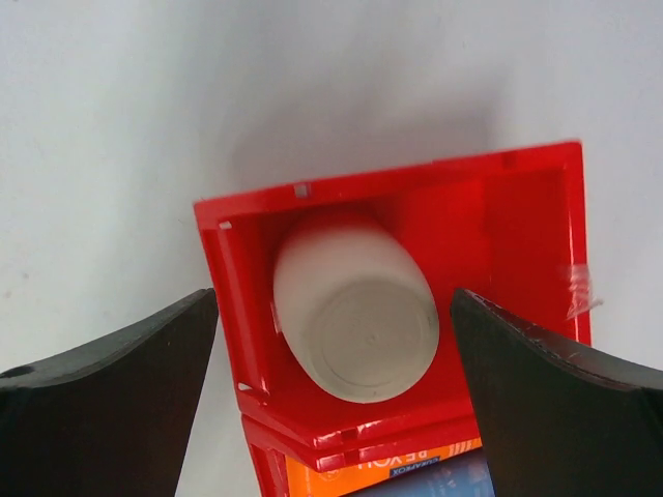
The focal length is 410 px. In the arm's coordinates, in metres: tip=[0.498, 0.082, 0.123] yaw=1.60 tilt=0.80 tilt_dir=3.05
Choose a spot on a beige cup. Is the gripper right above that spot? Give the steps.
Beige cup: at (355, 304)
Going straight down, the gripper lands at: (333, 296)
Gap right in the picture ≈ 0.008 m
Gap up in the picture ≈ -0.002 m
Picture right, in the arm's axes = (cos(yaw), sin(yaw)) = (cos(1.60), sin(1.60)) = (-0.029, 1.000)
Picture up, in the arm's axes = (-sin(yaw), cos(yaw)) = (-1.000, -0.029)
Move = gap right · picture right + gap up · picture up = 0.008 · (-0.029, 1.000) + (-0.002) · (-1.000, -0.029) = (0.002, 0.008) m
Target = tip + move = (0.498, 0.082) + (0.002, 0.008) = (0.500, 0.090) m
Distance to move = √(0.002² + 0.008²) = 0.008 m
Lined up (within 0.02 m)? 0.008 < 0.02, so yes
